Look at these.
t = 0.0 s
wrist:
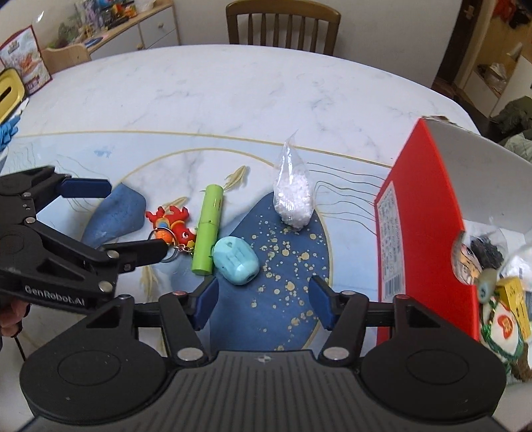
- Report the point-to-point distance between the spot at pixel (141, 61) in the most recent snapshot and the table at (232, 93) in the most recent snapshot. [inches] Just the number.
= 11.4
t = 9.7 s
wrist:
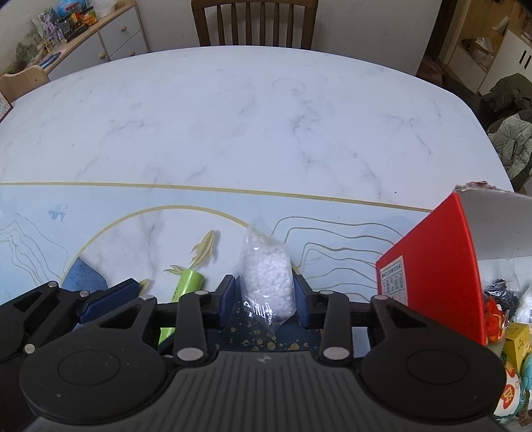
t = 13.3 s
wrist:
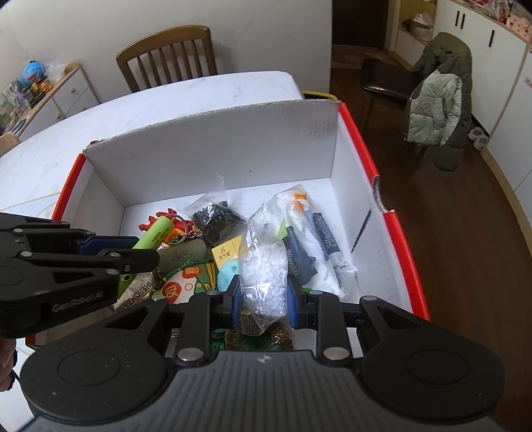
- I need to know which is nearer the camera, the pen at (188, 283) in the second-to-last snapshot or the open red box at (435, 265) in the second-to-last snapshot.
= open red box
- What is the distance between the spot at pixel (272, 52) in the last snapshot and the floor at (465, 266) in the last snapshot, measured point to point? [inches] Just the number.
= 55.9
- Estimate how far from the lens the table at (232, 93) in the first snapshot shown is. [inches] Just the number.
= 12.8
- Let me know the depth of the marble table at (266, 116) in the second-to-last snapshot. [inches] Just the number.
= 10.4
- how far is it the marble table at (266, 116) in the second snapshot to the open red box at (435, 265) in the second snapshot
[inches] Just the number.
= 9.1
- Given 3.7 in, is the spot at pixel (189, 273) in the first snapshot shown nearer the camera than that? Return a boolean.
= false
